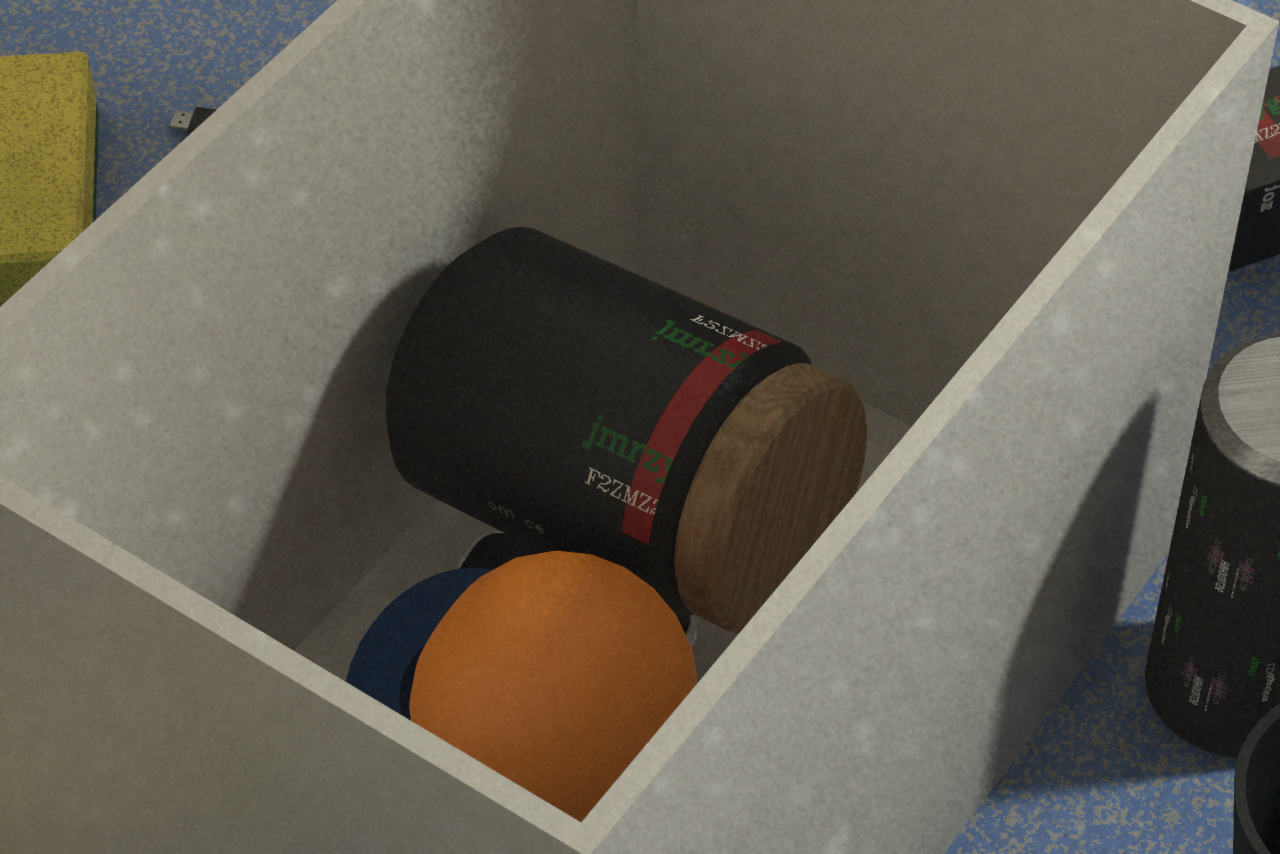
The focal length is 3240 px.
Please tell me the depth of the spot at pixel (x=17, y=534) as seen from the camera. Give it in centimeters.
about 72.5 cm

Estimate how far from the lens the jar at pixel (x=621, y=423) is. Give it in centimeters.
about 85.7 cm

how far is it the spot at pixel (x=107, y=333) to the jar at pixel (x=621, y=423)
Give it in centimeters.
about 14.3 cm

